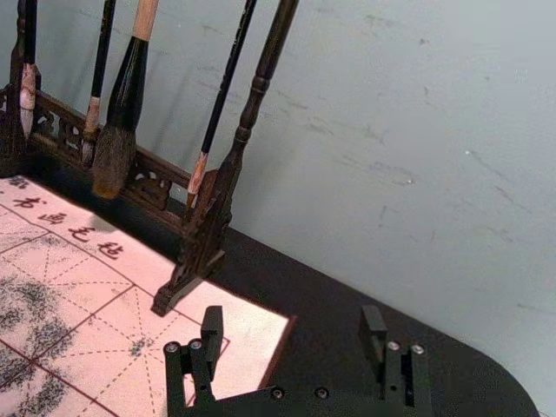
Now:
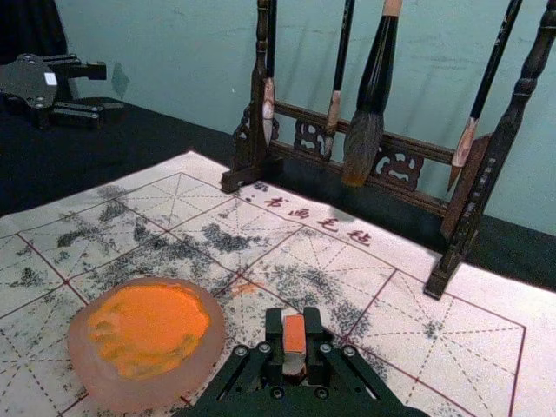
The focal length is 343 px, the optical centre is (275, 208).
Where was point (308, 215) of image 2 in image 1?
[63, 220]
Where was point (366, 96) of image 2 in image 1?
[115, 110]
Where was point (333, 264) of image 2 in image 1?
[63, 277]
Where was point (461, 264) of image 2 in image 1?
[201, 282]
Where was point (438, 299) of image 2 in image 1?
[162, 315]
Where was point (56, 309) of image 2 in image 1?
out of view
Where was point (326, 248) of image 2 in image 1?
[63, 259]
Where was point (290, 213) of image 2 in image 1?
[41, 216]
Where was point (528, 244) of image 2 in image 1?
[270, 266]
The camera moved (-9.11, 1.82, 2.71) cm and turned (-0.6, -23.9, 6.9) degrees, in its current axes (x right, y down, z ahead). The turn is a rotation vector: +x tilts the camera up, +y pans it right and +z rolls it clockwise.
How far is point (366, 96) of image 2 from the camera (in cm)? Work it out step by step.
In image 1: (115, 110)
Lens distortion: small
With the camera's turn undone = (115, 110) rotated by (0.6, 23.9, -6.9) degrees = (258, 126)
Shift in x = 258 − 366 = -108 px
Pixels from centre = 258 − 275 = -17 px
Depth = (focal length × move right − pixels from centre × move ahead) ÷ shift = (343 × (-9.11) − (-17) × 2.71) ÷ (-108) = (-3124.73 − (-46.07)) ÷ (-108) = -3078.66 ÷ (-108) = 28.5 cm
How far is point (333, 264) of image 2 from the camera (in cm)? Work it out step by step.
In image 1: (63, 277)
Lens distortion: small
With the camera's turn undone = (63, 277) rotated by (0.6, 23.9, -6.9) degrees = (236, 278)
Shift in x = 236 − 333 = -97 px
Pixels from centre = 236 − 275 = -39 px
Depth = (focal length × move right − pixels from centre × move ahead) ÷ shift = (343 × (-9.11) − (-39) × 2.71) ÷ (-97) = (-3124.73 − (-105.69)) ÷ (-97) = -3019.04 ÷ (-97) = 31.1 cm
